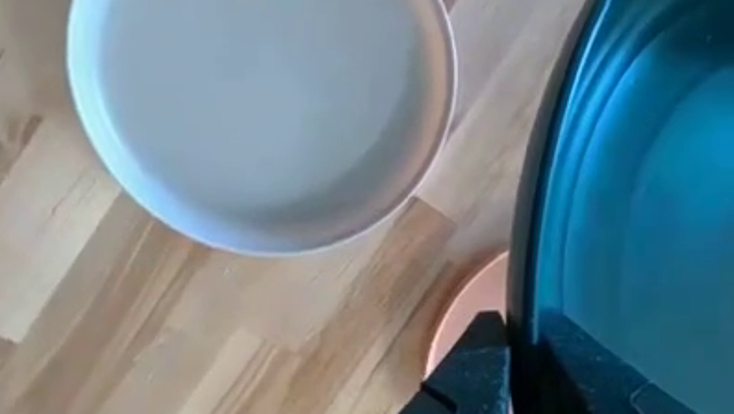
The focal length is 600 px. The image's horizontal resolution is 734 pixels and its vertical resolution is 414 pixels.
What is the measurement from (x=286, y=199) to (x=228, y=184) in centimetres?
3.1

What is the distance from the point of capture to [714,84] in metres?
0.125

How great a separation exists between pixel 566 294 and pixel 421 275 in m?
0.268

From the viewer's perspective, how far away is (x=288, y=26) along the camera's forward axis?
0.327m

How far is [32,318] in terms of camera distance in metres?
0.330

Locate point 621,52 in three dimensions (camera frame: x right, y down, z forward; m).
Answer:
(0.049, -0.030, 0.111)

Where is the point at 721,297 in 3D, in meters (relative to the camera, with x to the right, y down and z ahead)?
(0.084, 0.021, 0.130)

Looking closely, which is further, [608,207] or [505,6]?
[505,6]

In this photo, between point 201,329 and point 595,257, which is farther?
point 201,329

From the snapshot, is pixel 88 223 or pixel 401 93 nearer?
pixel 88 223

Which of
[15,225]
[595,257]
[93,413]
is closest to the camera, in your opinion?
[595,257]

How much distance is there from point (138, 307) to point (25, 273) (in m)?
0.053

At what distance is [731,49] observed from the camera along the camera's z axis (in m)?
0.125

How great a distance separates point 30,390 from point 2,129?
134 millimetres

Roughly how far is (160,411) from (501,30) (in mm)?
296

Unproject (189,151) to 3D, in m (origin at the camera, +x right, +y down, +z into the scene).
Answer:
(-0.089, -0.028, 0.328)

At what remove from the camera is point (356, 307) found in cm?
37.3

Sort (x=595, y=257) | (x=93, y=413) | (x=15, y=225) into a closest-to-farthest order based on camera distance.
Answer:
(x=595, y=257) → (x=15, y=225) → (x=93, y=413)

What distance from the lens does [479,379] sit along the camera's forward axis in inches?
2.96

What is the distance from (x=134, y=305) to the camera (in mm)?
341

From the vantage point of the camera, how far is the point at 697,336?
129 mm

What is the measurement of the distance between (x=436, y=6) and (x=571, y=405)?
0.291 meters

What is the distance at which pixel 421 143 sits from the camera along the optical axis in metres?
0.352
